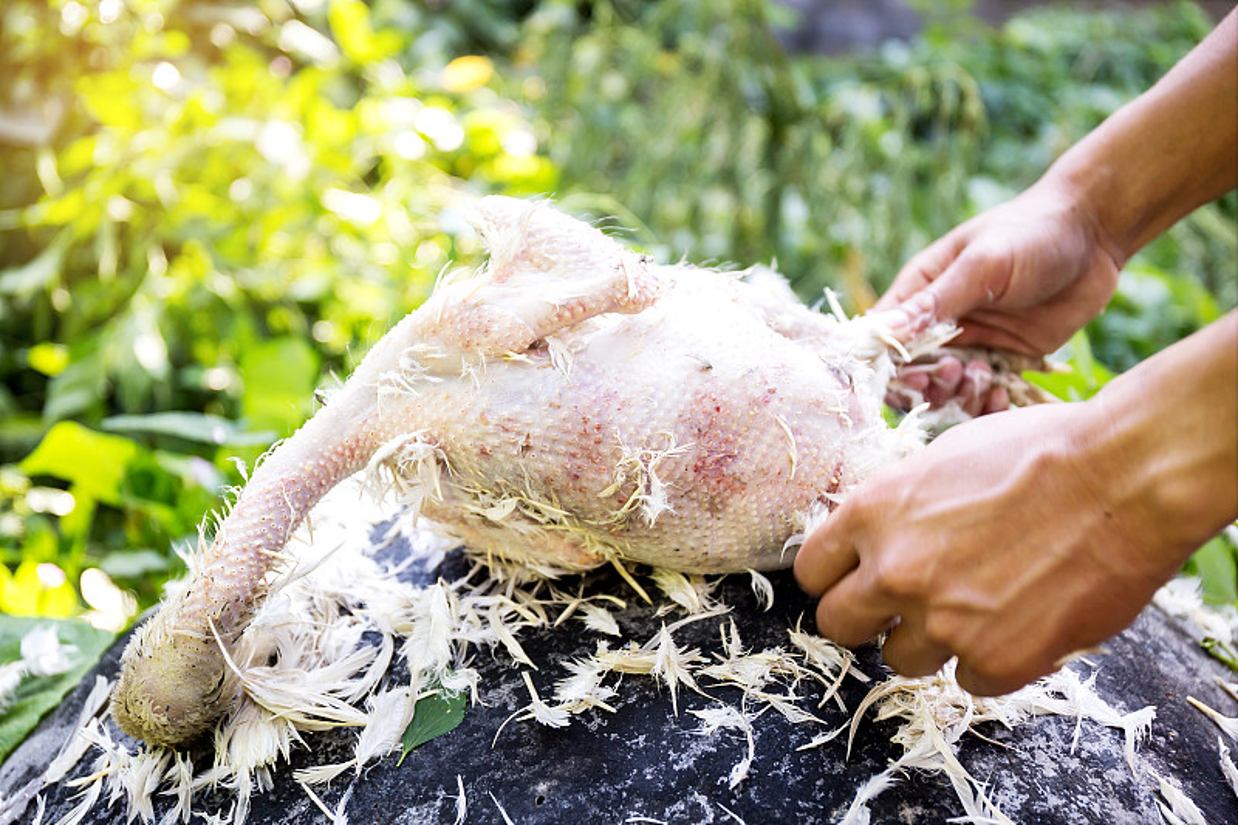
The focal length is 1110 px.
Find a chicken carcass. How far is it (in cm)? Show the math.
Position in the image: (553, 438)
Opposite edges: (126, 655), (875, 327)
Apparent span = √((875 − 126)² + (655 − 327)²) = 818 px
Physical span ≈ 38.0 cm
Depth = focal length × physical span ÷ apparent span = 1110 × 38.0 ÷ 818 = 51.6 cm
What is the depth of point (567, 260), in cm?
51.4
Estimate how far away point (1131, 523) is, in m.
0.399
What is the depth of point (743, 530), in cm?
52.0
